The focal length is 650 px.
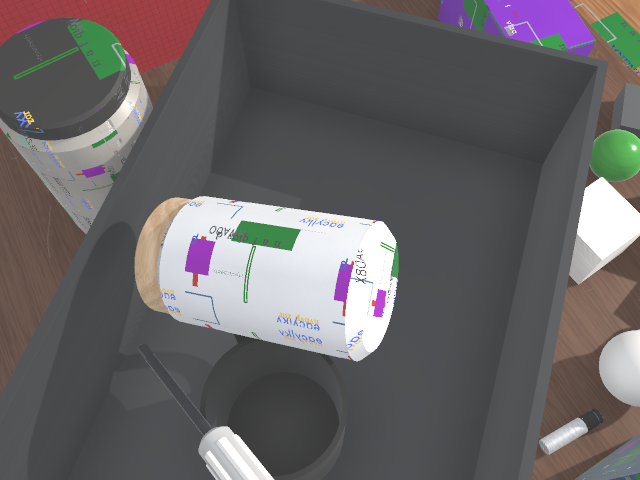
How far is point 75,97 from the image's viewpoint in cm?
36.5

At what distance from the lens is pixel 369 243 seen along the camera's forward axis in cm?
31.6

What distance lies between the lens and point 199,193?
0.51m

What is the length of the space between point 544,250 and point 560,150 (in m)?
0.09

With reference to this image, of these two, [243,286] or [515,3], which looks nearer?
[243,286]

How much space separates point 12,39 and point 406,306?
30.6cm

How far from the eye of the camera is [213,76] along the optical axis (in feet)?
1.53

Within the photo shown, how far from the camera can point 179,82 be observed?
0.41m

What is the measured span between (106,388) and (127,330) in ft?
0.13

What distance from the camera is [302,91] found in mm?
534

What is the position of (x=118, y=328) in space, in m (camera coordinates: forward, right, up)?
(0.431, -0.133, -0.058)

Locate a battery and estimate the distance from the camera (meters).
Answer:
(571, 431), 0.423 meters

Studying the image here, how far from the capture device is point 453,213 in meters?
0.50

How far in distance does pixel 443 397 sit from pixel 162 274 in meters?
0.21

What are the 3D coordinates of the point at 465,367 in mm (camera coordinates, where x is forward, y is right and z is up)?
(449, 100, -88)

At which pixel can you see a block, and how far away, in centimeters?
[602, 229], 44.5 centimeters

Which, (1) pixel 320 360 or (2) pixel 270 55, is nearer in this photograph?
(1) pixel 320 360

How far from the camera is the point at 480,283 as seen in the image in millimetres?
475
